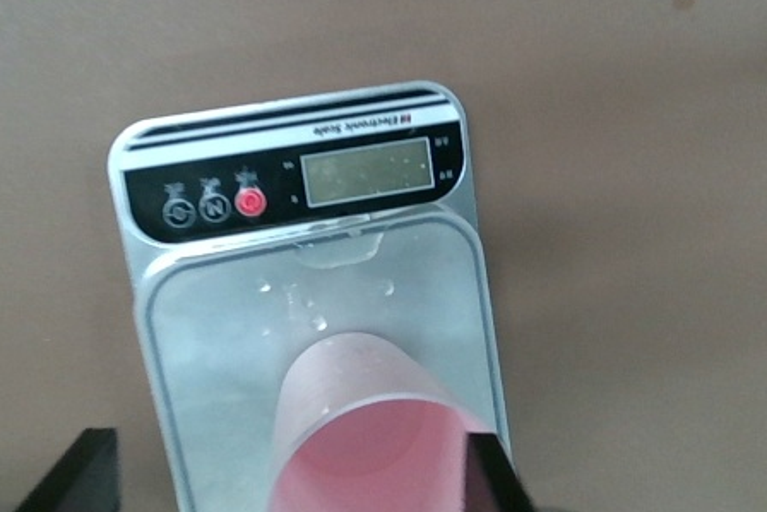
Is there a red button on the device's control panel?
Yes, one of its round buttons is red.
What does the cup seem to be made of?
Smooth plastic, by the look of it
Exercise: find the lateral displacement from the fingertips to the kitchen scale @ column 209, row 351. (Unit: centimetres) Roughly is fine.
4 cm to the left
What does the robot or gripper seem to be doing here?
Handling a pink cup on a scale
